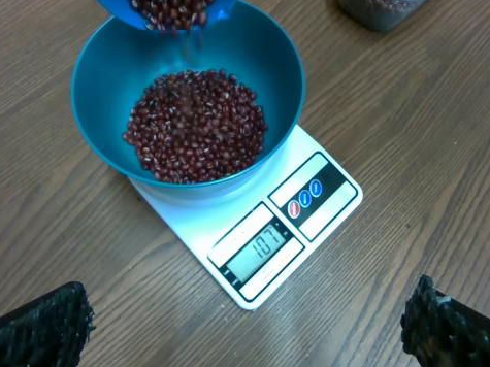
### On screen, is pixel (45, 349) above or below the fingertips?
below

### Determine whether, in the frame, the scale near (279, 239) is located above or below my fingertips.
above

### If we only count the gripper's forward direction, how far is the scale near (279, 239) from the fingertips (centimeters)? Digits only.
17.0

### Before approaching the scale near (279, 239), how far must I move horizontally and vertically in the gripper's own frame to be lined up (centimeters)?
2.2 right / 10.0 down

